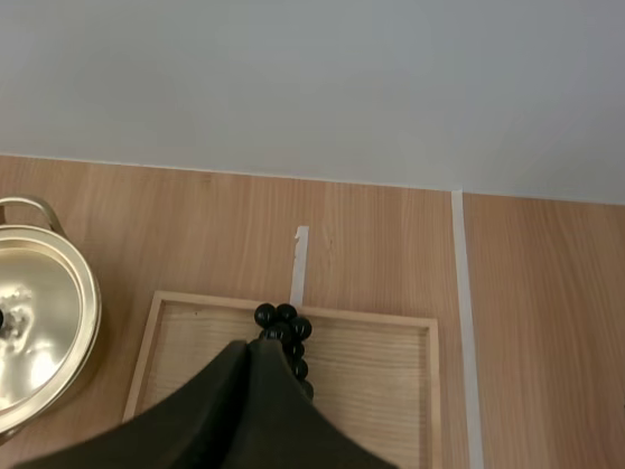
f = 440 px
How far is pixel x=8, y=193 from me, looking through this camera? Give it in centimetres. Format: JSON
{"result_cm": 46.5}
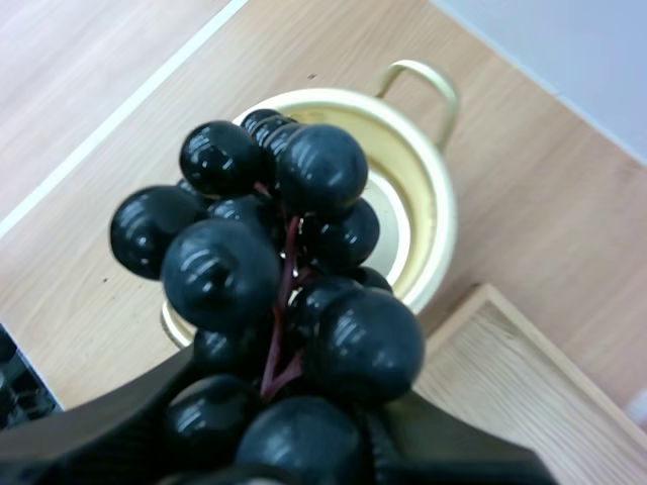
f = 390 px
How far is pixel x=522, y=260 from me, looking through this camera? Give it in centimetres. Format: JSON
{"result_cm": 28.6}
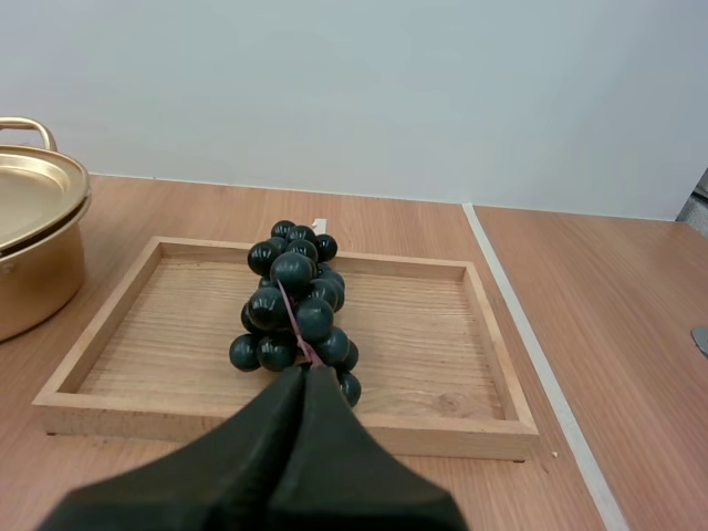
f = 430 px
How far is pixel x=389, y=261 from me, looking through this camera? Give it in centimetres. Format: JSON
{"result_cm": 34.5}
